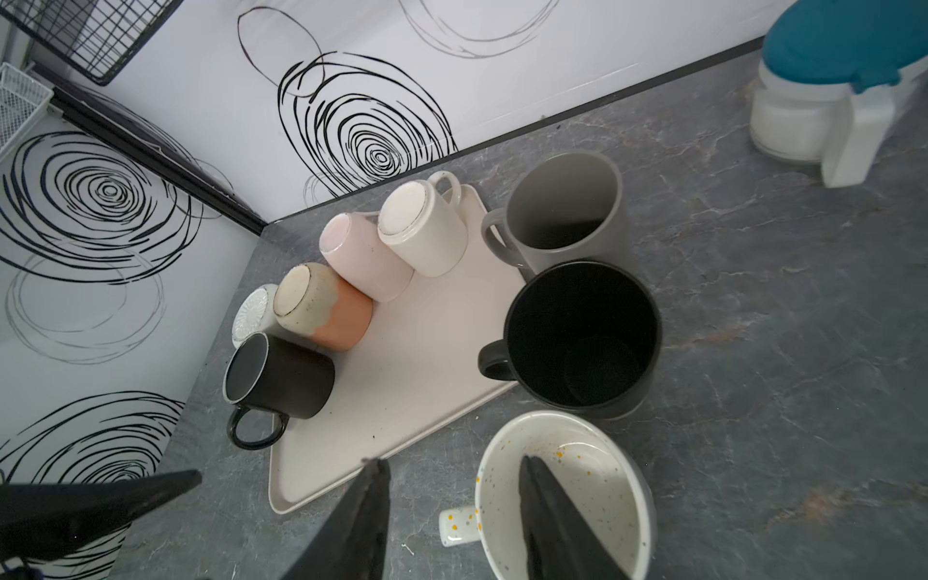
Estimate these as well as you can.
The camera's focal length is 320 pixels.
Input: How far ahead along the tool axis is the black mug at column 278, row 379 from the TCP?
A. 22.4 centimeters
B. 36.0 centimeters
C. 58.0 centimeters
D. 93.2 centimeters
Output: A
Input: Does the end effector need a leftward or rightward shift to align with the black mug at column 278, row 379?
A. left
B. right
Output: A
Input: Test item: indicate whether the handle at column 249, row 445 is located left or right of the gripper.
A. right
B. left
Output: B
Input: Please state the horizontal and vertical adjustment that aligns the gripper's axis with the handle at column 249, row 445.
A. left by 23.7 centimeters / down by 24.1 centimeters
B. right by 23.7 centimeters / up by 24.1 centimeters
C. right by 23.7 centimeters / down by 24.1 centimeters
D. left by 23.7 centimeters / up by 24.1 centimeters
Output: A
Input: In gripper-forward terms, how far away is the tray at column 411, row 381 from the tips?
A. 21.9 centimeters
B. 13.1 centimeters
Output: A
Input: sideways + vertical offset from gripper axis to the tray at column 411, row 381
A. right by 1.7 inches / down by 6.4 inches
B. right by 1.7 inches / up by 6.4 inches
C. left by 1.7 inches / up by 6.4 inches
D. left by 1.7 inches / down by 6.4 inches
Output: D
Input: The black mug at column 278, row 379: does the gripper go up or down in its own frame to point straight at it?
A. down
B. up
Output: A
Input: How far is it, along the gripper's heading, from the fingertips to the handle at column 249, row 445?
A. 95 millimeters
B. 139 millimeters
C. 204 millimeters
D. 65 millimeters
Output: C
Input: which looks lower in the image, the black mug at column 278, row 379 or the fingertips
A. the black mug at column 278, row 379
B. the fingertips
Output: B
